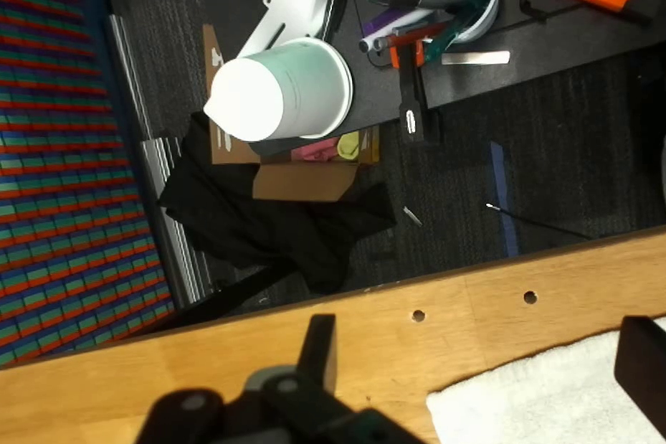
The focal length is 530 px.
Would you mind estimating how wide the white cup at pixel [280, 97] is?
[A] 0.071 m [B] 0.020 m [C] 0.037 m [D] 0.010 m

A

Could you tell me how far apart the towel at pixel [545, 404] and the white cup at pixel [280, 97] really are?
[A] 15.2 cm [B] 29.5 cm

B

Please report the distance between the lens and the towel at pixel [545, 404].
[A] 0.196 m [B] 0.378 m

B

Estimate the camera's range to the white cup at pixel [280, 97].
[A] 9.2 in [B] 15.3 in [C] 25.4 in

B

